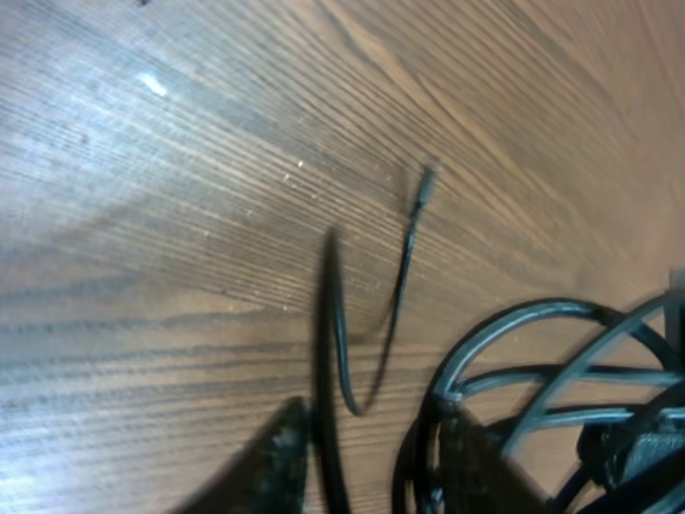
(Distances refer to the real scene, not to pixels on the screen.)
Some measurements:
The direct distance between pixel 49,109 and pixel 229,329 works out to 12.4 centimetres.
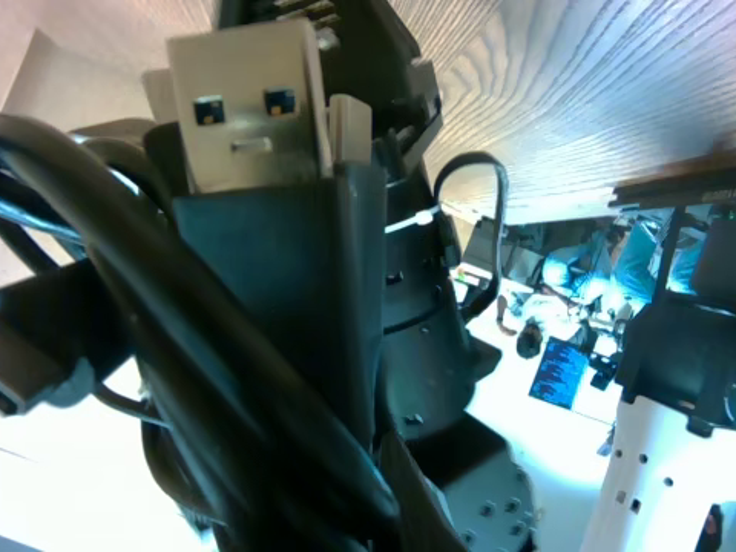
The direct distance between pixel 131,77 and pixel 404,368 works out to 82.8 centimetres.
